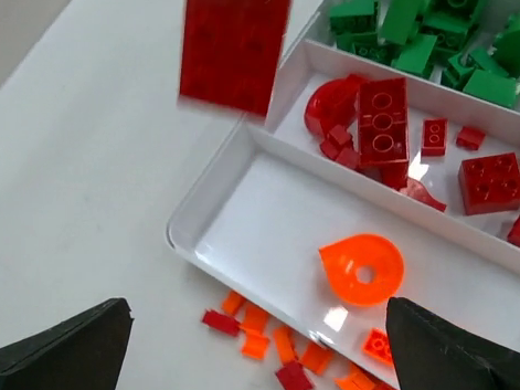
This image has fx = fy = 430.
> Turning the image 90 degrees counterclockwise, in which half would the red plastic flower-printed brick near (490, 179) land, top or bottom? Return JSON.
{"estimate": "top"}
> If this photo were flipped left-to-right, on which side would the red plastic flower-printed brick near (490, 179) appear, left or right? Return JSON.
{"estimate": "left"}
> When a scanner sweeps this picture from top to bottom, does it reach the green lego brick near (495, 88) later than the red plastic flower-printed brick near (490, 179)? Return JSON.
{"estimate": "no"}
